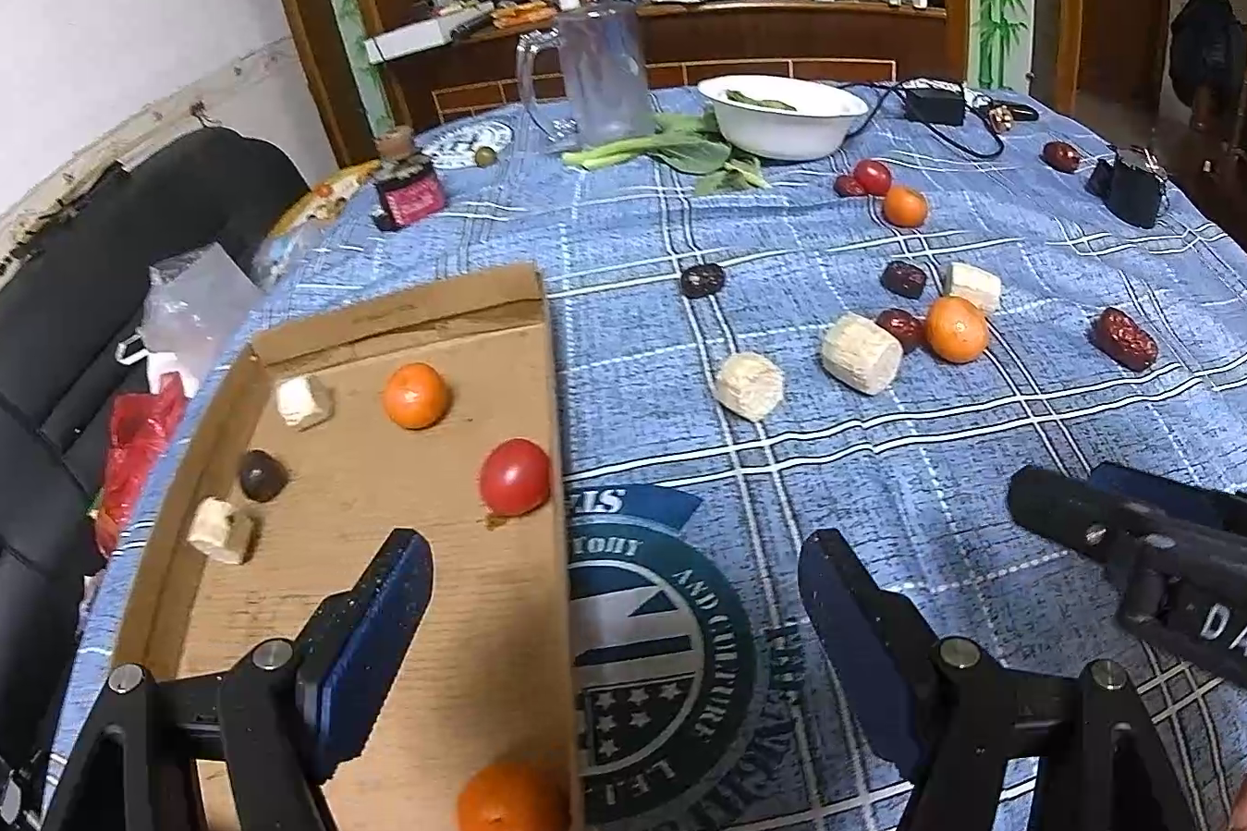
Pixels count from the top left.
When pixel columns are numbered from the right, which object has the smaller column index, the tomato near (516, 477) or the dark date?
The tomato.
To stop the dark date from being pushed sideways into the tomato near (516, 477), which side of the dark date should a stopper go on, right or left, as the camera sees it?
Right.
